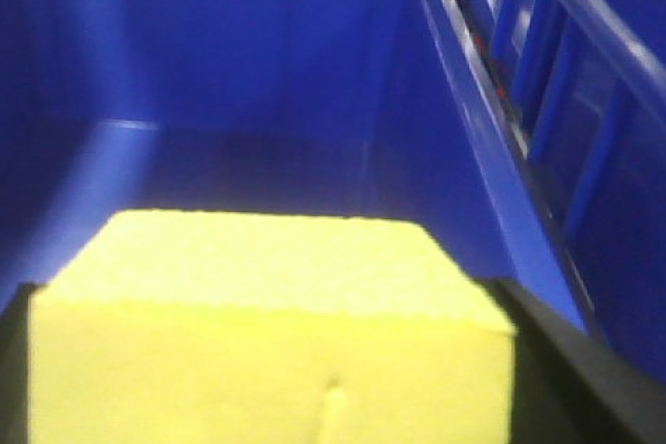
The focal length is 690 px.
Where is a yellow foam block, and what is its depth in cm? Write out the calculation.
Location: (222, 354)
Edges: (30, 354), (512, 354)
Apparent size = 512 - 30 = 482 px
Real size ≈ 5.1 cm
Distance from the camera = focal length · real size / apparent size = 690 · 5.1 / 482 = 7.3 cm
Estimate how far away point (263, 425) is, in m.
0.07
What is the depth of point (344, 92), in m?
0.61
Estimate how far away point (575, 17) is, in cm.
52.4
